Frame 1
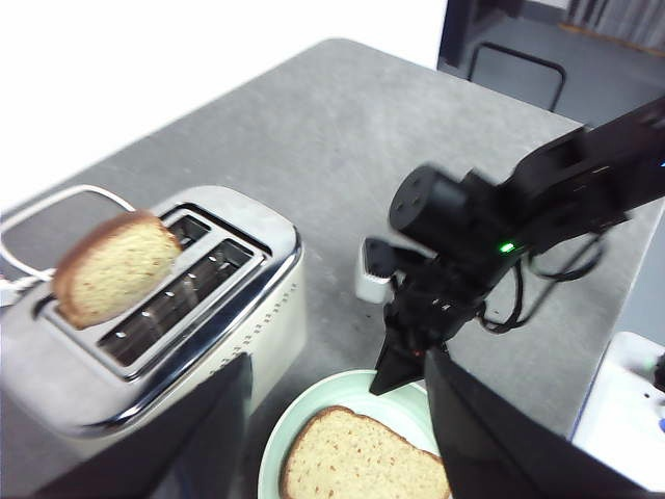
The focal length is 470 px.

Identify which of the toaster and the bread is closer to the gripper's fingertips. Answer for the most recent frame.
the toaster
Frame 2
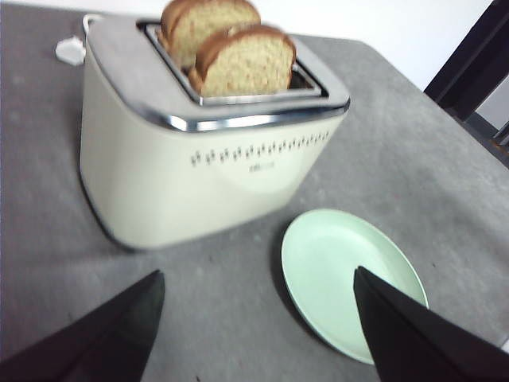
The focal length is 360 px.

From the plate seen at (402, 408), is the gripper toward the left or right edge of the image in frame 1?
left
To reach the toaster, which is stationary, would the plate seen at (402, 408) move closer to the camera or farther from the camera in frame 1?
closer
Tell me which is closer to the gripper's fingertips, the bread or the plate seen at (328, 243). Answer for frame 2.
the bread
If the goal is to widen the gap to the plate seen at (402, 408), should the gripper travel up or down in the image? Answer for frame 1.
up
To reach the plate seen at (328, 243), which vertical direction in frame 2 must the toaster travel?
down
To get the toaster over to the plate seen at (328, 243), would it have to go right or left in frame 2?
right
